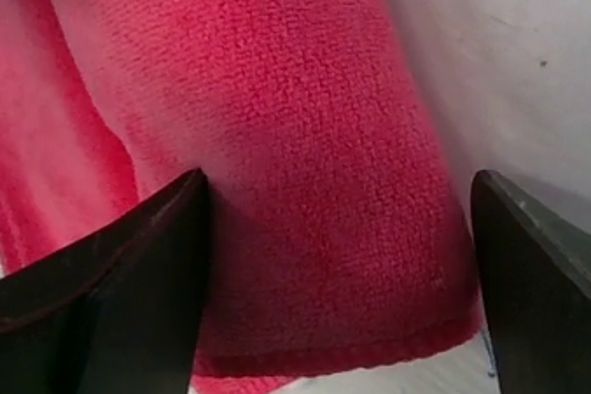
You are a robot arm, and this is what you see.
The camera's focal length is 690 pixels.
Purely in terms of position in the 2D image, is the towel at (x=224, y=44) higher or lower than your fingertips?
Higher
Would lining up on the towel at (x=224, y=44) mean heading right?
Nope
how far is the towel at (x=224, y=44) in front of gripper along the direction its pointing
10 millimeters
